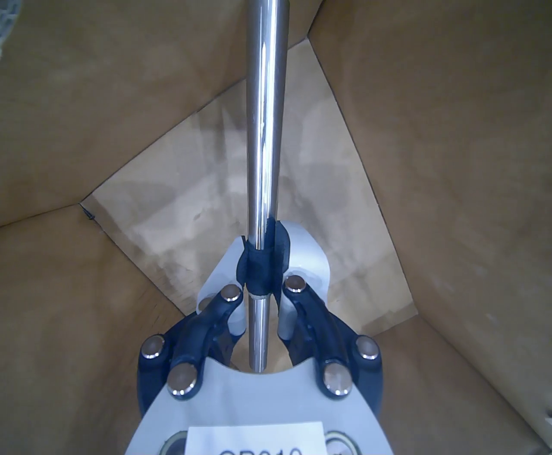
Input: Estimate the true distance between the spot at (393, 88) and the box at pixel (431, 171). Roughly is fine.
Output: 0.05 m.
Input: Estimate the true distance between the spot at (370, 64) and the shiny metal rod at pixel (264, 128). Roughly is fine.
Output: 0.07 m.
Input: Estimate the true distance between the spot at (294, 66) and the spot at (347, 334). Roughly is fine.
Output: 0.17 m.
Input: Estimate the true distance between the spot at (410, 432) and the spot at (148, 257). Roughly is fine.
Output: 0.26 m.
Input: I'm trying to tell which is farther from the camera, the spot at (148, 257) or the shiny metal rod at pixel (264, 128).
Output: The spot at (148, 257).
